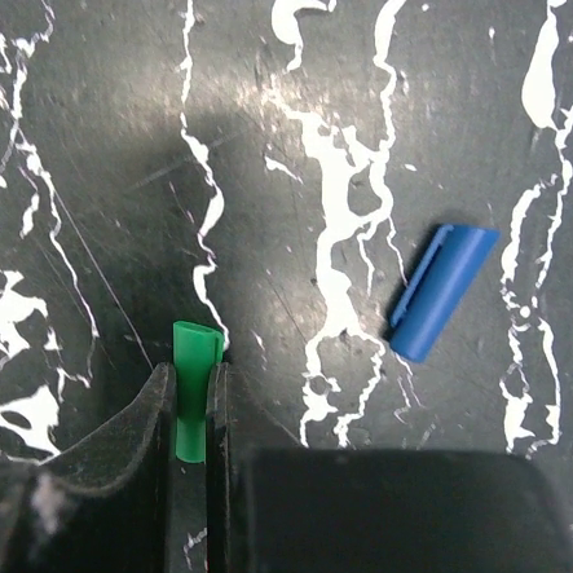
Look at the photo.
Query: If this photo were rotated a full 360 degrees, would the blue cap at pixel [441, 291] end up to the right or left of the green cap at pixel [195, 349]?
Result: Right
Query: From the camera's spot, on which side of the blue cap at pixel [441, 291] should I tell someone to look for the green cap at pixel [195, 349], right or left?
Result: Left
